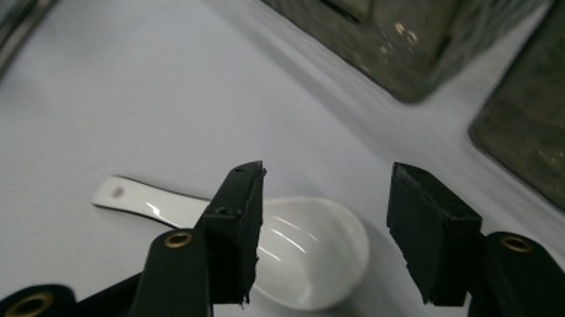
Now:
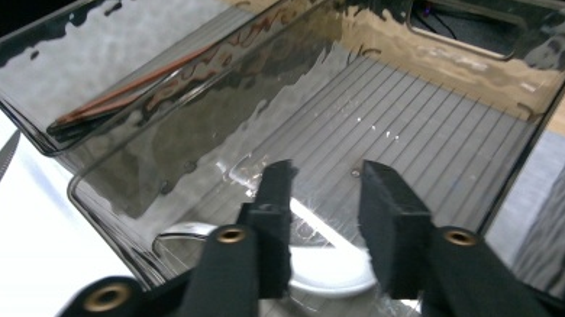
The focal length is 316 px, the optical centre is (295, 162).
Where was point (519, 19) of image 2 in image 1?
out of view
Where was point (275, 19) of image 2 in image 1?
out of view
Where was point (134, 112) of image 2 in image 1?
out of view
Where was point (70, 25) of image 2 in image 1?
out of view
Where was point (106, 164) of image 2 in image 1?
out of view
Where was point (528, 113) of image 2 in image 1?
out of view
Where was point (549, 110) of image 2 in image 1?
out of view
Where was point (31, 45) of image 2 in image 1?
out of view
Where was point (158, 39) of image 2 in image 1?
out of view
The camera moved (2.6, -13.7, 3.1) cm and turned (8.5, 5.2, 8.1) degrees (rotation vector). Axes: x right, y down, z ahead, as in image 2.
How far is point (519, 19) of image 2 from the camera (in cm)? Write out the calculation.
Same point in image 1: out of view, so can't triangulate
Depth ≈ 20.3 cm
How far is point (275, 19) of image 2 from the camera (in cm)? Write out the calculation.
Same point in image 1: out of view, so can't triangulate
Depth ≈ 22.4 cm
